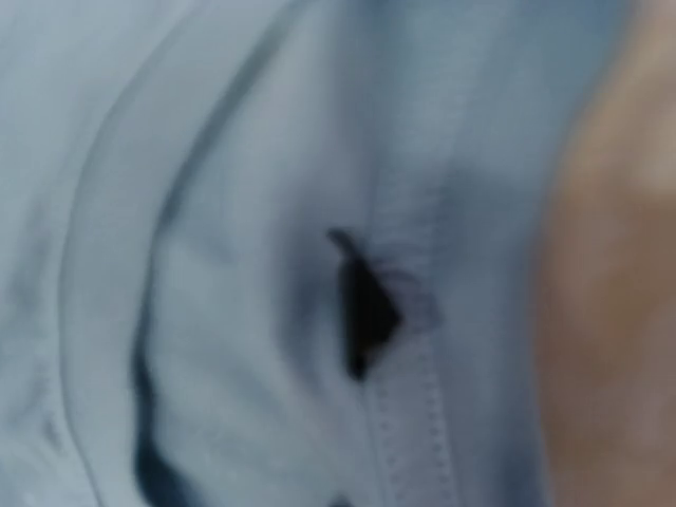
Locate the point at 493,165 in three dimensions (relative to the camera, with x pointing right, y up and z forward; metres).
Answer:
(0.030, 0.016, 0.097)

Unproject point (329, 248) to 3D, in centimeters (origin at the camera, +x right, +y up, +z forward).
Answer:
(-0.1, 0.1, 9.9)

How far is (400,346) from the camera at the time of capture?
0.096m

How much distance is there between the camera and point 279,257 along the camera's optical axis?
10.0cm

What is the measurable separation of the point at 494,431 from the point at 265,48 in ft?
0.278

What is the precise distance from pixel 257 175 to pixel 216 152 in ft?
0.034

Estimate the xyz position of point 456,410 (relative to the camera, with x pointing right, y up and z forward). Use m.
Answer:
(0.023, -0.029, 0.095)

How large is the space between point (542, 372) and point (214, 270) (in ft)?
0.215

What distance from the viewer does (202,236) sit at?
0.104 m

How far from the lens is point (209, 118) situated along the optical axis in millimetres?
103

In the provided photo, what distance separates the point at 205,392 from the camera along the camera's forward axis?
104 millimetres

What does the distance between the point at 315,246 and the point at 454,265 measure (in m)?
0.026

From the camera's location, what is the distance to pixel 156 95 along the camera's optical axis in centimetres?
10.5

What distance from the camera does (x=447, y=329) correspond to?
3.79 inches

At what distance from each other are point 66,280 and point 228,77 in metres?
0.055

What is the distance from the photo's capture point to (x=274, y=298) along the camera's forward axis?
3.93 inches

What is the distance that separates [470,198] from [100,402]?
8.7 centimetres

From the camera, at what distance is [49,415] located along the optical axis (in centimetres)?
11.2
